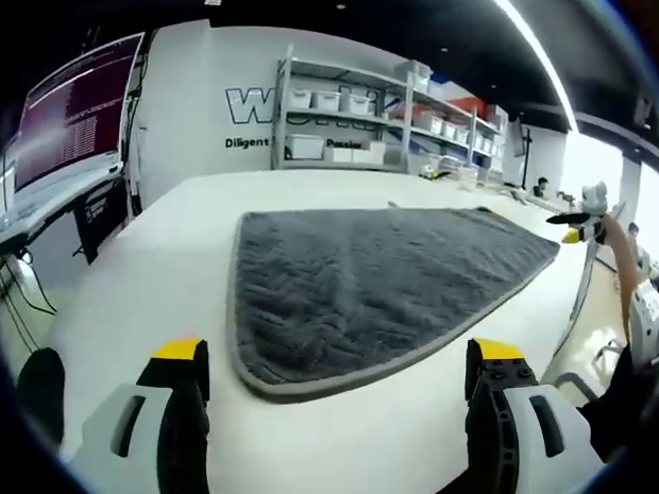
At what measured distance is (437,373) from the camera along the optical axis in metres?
0.13

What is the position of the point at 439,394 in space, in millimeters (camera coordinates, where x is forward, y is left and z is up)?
(112, -72, -99)

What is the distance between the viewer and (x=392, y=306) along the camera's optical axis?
0.19 meters

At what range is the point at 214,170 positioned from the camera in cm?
232.8

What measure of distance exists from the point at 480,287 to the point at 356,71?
2627 millimetres

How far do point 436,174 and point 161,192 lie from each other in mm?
2795

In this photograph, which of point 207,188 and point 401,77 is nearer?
point 207,188

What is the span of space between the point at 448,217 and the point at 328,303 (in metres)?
0.43

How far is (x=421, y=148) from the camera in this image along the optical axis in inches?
132.91

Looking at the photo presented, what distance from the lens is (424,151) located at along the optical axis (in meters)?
3.43

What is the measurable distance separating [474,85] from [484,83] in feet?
0.84

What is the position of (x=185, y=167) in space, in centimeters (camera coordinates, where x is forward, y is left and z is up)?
(211.4, 168.5, 91.9)

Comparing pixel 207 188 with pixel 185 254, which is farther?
pixel 207 188

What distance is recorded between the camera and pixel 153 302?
16.7 cm

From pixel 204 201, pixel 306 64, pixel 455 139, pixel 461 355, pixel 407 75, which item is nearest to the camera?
pixel 461 355

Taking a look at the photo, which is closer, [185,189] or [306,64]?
[185,189]

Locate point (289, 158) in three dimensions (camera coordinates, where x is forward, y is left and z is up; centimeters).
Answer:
(232.6, 44.4, 97.0)

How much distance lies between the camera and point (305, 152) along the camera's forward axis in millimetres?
2352

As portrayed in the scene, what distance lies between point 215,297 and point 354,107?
2.57 meters

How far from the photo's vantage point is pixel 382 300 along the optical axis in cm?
20.0

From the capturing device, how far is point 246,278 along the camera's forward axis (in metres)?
0.21

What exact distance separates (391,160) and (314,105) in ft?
4.21

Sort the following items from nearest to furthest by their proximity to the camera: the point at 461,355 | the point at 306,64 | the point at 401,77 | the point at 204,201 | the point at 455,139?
the point at 461,355 < the point at 204,201 < the point at 306,64 < the point at 401,77 < the point at 455,139
